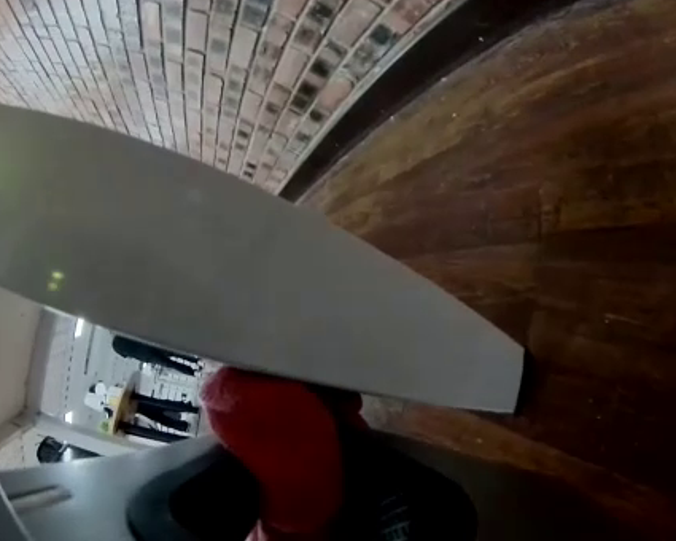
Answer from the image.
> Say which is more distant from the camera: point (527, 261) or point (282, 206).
Point (527, 261)
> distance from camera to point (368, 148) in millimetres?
612 mm
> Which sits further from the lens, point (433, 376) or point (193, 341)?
Point (433, 376)
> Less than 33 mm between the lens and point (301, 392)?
No
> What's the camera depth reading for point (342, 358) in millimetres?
89 mm
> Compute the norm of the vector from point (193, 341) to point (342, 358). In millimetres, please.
56 mm
